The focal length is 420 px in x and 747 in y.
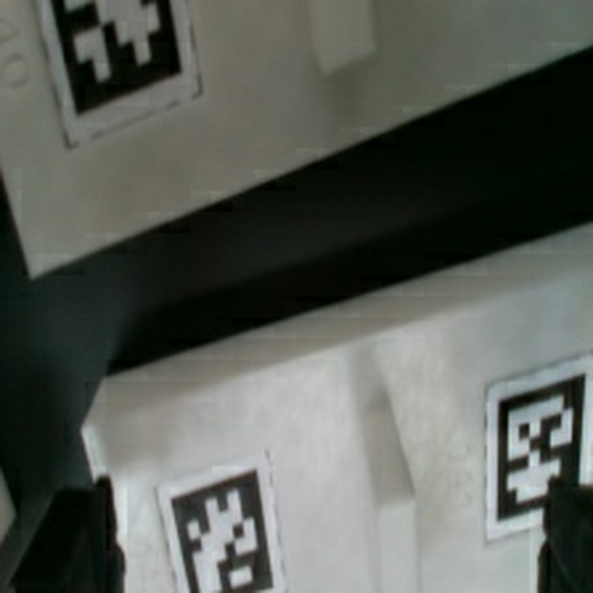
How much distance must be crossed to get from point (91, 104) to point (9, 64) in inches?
0.56

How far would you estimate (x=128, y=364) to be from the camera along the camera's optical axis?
10.1cm

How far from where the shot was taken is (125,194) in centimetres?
7.9

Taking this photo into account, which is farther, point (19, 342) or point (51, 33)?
point (19, 342)

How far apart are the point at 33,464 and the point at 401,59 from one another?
10.2cm

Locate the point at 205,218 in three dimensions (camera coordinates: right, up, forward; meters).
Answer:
(-0.021, 0.009, 0.094)

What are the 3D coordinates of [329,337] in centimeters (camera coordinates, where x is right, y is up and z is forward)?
(0.6, -0.6, 9.2)

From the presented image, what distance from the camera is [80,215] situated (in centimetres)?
8.0

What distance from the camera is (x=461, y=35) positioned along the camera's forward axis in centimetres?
7.7

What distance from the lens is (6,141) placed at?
76 mm

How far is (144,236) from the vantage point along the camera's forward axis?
94 millimetres

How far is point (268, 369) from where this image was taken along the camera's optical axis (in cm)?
9.0

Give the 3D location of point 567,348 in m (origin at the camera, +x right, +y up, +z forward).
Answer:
(0.059, -0.007, 0.093)

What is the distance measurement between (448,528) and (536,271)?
3.9cm

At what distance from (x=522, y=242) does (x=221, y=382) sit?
7.2cm

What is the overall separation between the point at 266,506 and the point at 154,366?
0.105ft

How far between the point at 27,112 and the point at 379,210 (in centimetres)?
7.1

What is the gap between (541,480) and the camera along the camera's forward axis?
0.331 ft

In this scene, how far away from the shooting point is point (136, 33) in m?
0.074
